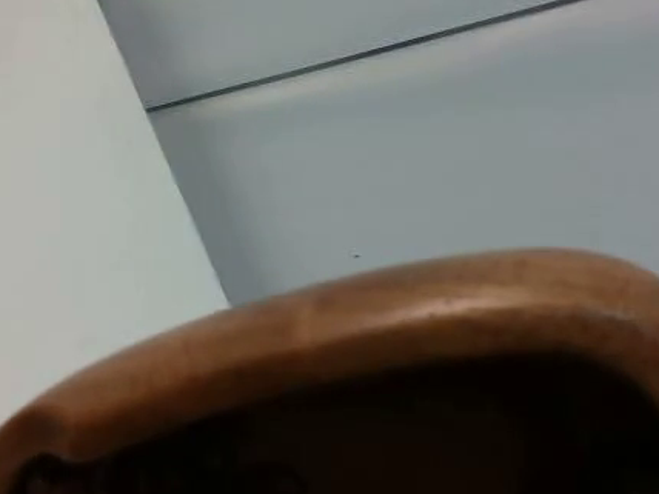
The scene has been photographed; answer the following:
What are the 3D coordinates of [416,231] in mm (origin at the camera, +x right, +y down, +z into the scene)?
(48, -9, 519)

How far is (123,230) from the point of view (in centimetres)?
49.3

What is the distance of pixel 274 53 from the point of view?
1.645ft

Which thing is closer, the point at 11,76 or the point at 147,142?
the point at 11,76

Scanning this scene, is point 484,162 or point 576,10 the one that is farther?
point 484,162

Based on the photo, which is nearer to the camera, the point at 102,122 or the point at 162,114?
the point at 102,122

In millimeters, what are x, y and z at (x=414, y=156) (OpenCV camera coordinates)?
(45, -48, 498)

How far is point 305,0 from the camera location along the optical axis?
0.478 metres

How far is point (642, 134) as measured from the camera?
461 millimetres

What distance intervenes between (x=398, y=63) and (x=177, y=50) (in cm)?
13.1

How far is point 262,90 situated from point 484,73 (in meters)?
0.126

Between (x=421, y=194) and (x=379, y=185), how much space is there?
0.079 ft

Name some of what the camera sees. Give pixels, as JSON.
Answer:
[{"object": "wooden cup", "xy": [362, 423]}]

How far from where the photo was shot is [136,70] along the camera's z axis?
1.789 feet

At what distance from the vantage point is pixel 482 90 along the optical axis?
467mm

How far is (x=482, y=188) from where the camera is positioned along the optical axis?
492 mm

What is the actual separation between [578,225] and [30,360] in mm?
279

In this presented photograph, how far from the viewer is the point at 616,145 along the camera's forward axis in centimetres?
46.5
